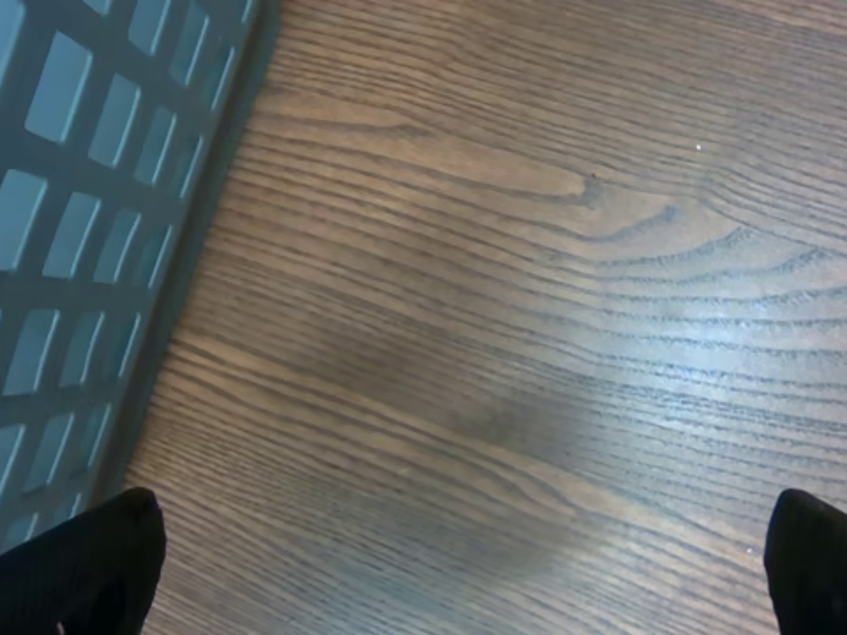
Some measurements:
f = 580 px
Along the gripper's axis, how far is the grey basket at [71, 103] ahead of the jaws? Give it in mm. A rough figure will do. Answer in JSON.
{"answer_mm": 91}

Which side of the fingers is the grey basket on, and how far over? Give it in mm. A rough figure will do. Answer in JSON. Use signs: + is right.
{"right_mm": -102}

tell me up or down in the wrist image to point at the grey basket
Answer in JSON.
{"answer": "up"}

